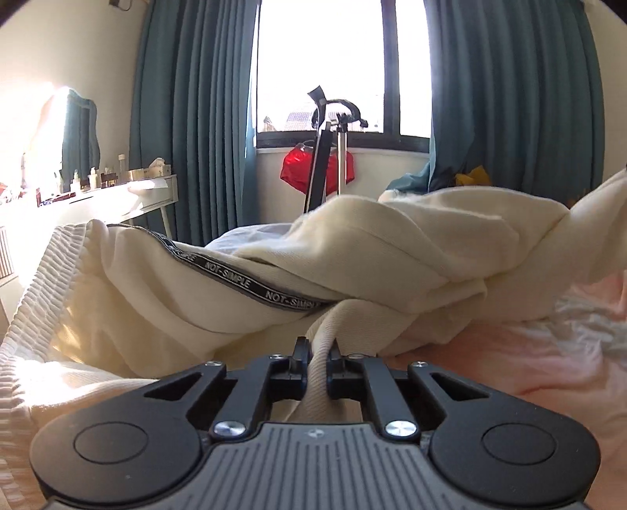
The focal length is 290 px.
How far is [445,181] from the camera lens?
1.231m

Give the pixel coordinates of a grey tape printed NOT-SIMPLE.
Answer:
(251,283)

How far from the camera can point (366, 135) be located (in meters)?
1.566

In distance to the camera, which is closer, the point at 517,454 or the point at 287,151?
the point at 517,454

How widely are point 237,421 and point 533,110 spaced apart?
1.991 metres

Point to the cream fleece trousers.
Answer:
[392, 243]

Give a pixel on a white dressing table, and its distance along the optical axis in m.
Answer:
(129, 198), 1.143 m

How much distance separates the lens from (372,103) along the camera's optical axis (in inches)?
60.74

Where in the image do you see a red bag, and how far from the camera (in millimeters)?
(298,173), 1378 millimeters

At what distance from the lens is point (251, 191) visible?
1612 millimetres

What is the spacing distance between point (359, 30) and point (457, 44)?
0.618 metres

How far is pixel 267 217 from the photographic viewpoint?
170.9 centimetres

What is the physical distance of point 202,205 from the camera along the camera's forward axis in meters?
1.642

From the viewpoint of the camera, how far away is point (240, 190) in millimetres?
1555

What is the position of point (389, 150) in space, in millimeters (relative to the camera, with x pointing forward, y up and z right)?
(1517, 695, 407)

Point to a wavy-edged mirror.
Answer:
(80, 130)

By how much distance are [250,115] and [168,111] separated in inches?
22.45

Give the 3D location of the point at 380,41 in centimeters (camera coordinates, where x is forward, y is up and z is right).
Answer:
(136.2, 144.0, 39.2)

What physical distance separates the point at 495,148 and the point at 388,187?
0.710 metres

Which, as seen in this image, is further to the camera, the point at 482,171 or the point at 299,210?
the point at 299,210

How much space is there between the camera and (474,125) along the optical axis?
50.25 inches

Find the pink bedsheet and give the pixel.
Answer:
[529,353]

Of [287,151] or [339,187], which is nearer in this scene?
[339,187]
